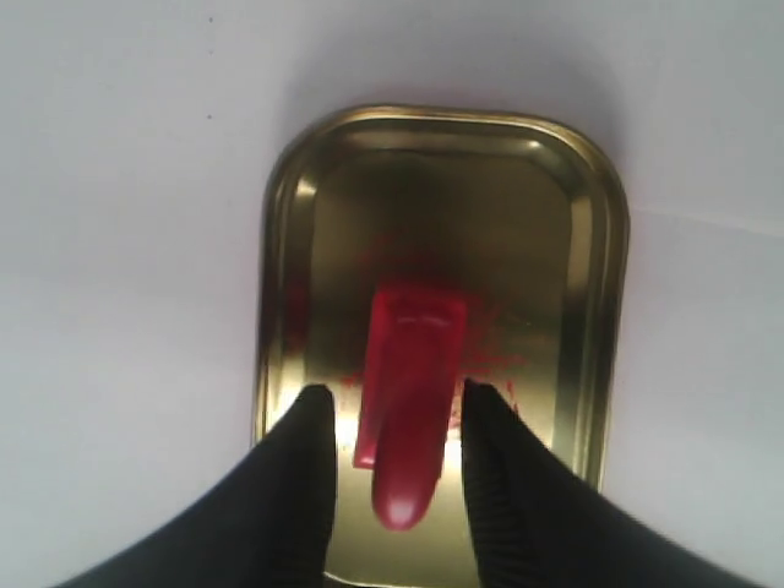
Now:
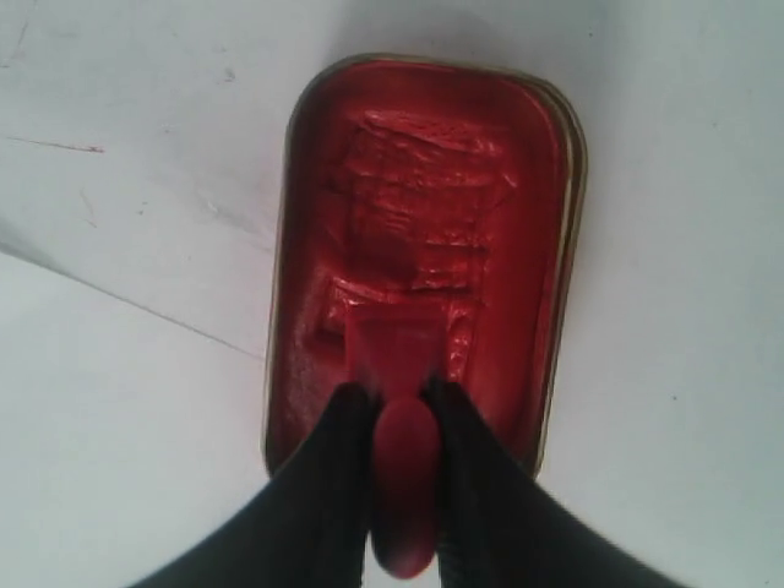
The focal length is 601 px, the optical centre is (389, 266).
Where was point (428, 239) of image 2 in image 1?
out of view
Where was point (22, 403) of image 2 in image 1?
out of view
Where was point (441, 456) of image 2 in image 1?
on the gripper
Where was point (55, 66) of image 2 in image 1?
out of view
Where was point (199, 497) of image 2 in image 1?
out of view
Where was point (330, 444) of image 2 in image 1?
on the gripper
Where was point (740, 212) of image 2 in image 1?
out of view
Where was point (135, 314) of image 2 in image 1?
out of view
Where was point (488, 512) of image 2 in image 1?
on the gripper
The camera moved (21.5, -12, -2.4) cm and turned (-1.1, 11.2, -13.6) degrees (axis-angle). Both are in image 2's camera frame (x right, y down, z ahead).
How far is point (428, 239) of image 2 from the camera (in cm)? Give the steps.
Match in image 1: out of view, so can't triangulate
Depth by eye ≈ 17.7 cm
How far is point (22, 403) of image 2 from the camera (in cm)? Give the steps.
Match in image 1: out of view, so can't triangulate
Depth by eye ≈ 18.1 cm
